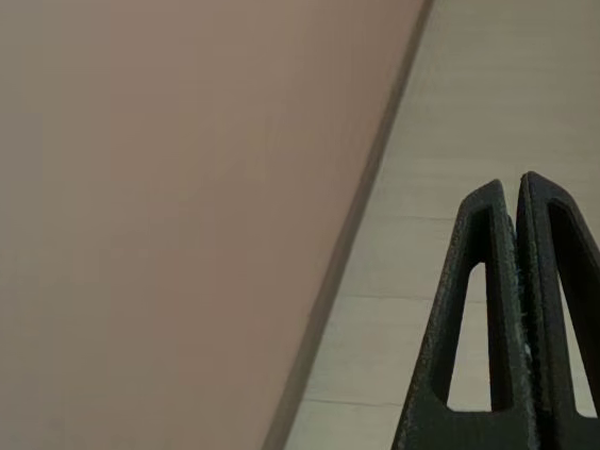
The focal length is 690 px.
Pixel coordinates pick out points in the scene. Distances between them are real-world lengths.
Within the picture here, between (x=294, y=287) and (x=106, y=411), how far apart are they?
1.340 ft

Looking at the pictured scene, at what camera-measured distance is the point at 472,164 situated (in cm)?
129.4

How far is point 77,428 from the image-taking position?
19.92 inches

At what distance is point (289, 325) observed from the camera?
907 mm

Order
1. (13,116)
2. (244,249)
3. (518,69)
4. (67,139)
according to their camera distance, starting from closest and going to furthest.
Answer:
(13,116), (67,139), (244,249), (518,69)

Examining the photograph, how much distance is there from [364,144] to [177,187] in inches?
26.59

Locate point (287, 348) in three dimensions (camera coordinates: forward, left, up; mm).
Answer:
(902, 11, -156)

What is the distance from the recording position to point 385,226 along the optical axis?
3.904ft

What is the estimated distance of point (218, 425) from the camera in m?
0.718

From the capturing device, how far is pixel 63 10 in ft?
1.562

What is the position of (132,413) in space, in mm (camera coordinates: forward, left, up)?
(570, 124, -145)

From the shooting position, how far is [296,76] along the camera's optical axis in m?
0.896

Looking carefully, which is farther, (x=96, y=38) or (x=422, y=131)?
(x=422, y=131)

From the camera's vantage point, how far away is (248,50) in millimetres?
750

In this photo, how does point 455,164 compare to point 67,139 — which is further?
point 455,164

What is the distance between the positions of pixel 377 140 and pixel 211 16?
2.322 ft

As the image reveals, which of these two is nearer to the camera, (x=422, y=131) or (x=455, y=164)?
(x=455, y=164)

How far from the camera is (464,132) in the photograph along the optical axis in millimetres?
1390

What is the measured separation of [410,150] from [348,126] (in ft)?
0.865

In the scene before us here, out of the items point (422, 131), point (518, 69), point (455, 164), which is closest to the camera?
point (455, 164)

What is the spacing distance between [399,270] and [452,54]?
79.5cm

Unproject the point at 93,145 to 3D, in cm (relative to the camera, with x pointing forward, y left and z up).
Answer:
(51.2, 13.5, 5.4)

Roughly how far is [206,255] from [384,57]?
82.6 centimetres
